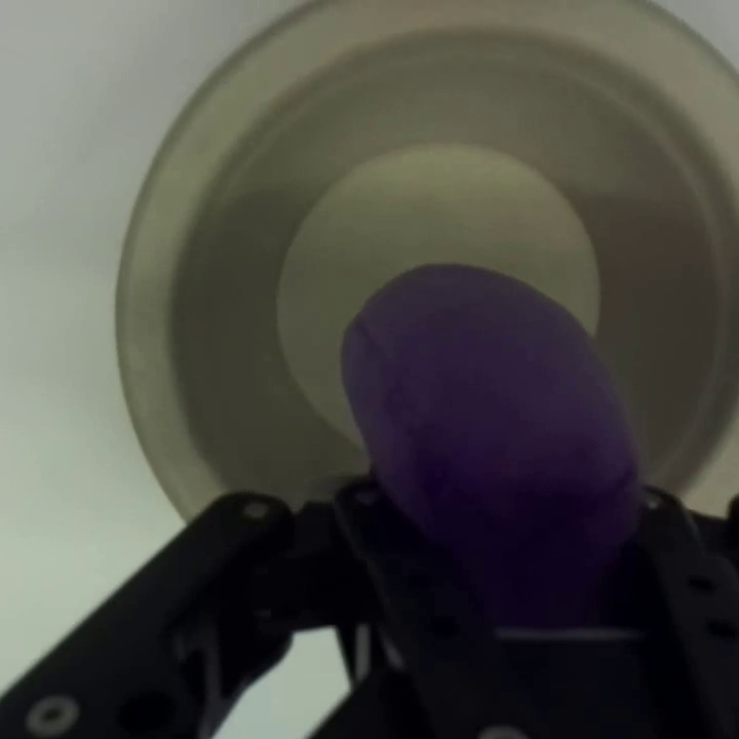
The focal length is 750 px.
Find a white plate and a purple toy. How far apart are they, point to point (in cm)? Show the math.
White plate: pixel (150, 309), depth ≈ 17.5 cm
Purple toy: pixel (483, 381), depth ≈ 13.0 cm
Gap in the image plane ≈ 6.9 cm
Depth gap = 17.5 − 13.0 = 4.5 cm
Distance = √(gap in the image plane² + depth gap²) = √(6.9² + 4.5²) = 8.2 cm
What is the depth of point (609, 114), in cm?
17.2
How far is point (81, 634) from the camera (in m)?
0.094
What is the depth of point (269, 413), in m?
0.207
